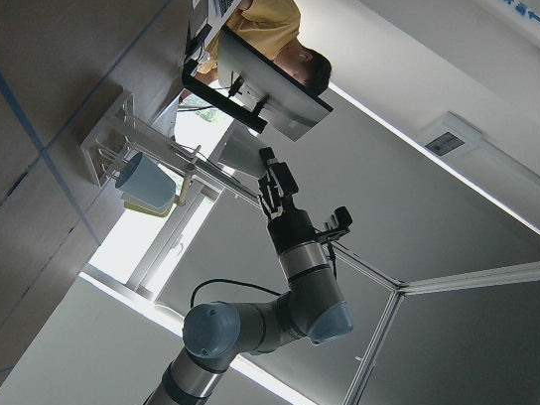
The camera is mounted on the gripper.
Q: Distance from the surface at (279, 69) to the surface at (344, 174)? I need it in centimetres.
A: 196.4 cm
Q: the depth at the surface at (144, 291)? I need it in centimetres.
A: 271.1 cm
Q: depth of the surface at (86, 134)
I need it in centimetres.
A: 75.2 cm
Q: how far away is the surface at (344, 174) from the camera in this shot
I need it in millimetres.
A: 2964 mm
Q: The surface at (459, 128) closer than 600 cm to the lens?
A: Yes
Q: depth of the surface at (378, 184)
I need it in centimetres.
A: 299.4 cm
